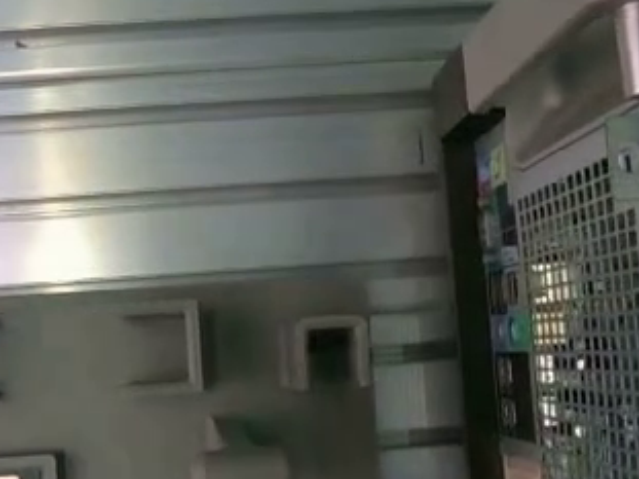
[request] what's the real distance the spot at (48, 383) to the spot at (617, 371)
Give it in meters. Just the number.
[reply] 0.233
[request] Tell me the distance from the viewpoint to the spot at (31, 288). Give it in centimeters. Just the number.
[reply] 36.0
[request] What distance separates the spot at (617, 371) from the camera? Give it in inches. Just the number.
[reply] 10.4
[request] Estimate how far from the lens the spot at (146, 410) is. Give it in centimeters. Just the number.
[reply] 35.4
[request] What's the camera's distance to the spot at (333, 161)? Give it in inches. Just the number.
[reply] 15.3
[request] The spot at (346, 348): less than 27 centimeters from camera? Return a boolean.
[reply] false
